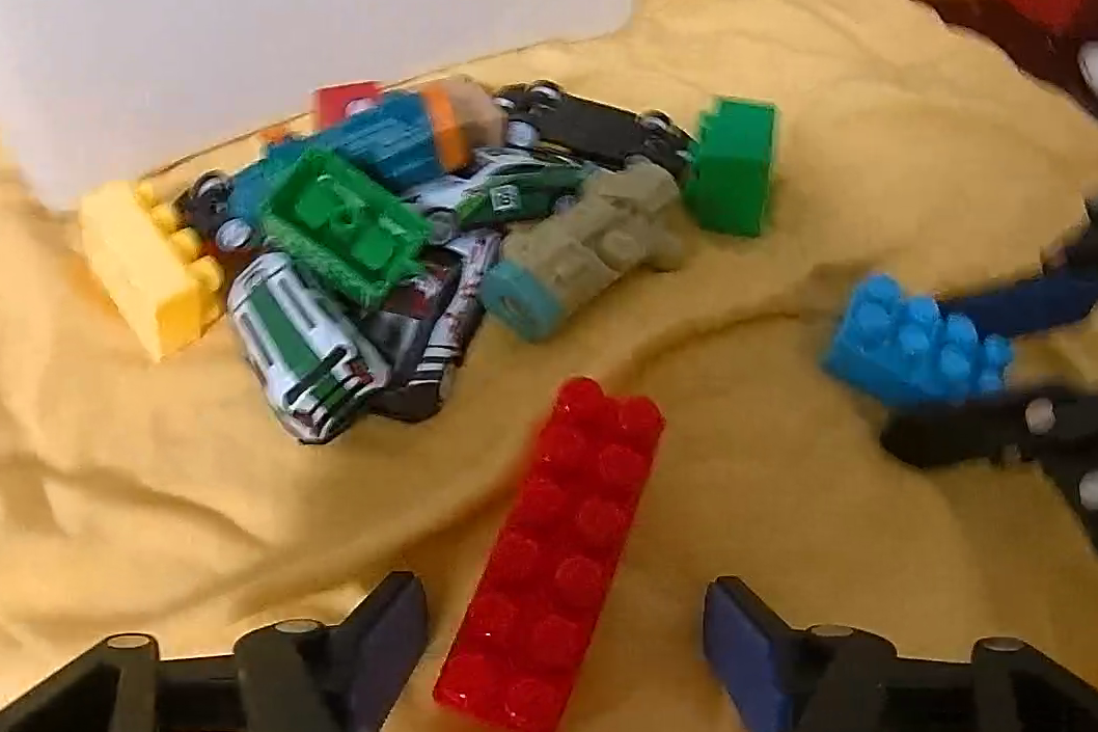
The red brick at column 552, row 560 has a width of 24 millimetres.
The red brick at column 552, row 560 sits 149 millimetres from the camera.
